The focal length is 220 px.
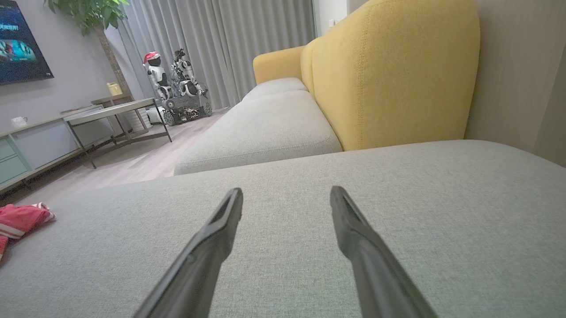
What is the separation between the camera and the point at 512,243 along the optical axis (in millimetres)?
203

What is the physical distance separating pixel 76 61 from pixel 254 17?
7.736 ft

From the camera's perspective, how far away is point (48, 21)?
85.17 inches

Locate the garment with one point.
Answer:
(20, 218)

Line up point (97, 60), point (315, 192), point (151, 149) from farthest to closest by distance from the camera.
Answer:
1. point (97, 60)
2. point (151, 149)
3. point (315, 192)

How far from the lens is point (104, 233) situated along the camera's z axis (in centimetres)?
33.3

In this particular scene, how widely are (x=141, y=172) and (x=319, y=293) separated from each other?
6.097 feet

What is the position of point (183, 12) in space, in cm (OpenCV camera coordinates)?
(-148.2, -244.4, 314.1)

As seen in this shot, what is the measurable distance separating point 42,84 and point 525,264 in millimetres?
3424

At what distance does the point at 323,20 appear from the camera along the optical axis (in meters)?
2.45

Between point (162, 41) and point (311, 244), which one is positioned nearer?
point (311, 244)

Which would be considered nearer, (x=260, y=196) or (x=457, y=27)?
(x=260, y=196)

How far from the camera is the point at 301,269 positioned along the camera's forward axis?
8.63 inches

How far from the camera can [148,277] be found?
24.3cm

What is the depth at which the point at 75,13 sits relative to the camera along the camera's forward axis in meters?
2.40

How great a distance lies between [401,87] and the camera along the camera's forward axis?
517 millimetres

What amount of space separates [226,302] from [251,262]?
45 millimetres

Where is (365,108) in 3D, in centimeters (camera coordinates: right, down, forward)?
(20.9, -17.7, 56.1)
